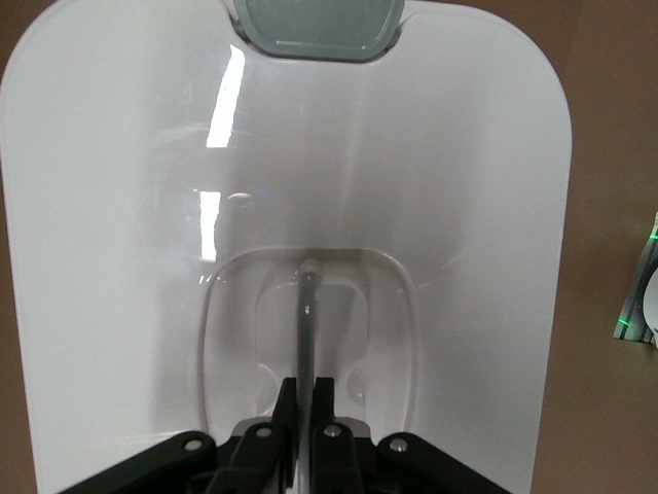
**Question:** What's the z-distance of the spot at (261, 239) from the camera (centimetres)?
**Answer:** Approximately 19.2 cm.

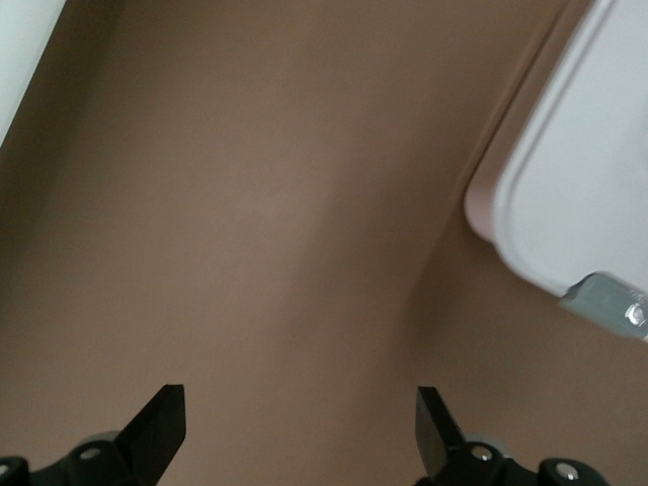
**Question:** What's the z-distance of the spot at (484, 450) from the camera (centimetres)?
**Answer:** Approximately 10.5 cm.

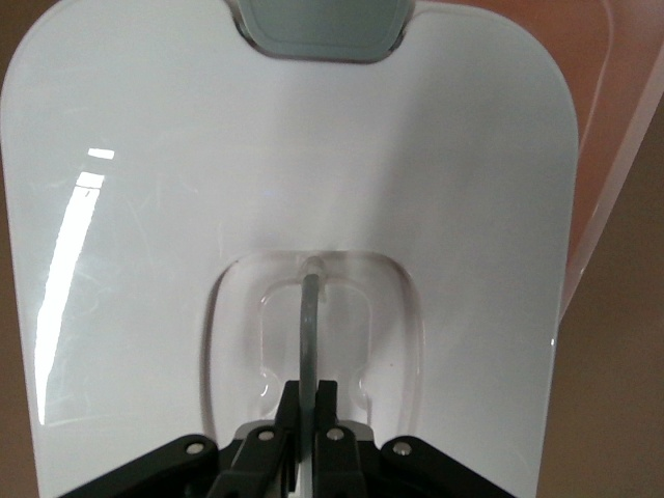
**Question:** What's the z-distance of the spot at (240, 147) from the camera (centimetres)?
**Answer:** Approximately 17.2 cm.

